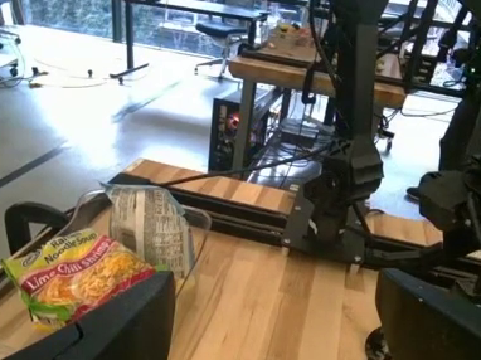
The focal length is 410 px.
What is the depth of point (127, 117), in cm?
347.5
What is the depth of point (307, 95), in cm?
179.3
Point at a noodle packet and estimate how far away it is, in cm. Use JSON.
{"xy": [82, 270], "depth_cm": 41.5}
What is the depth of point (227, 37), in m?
4.657
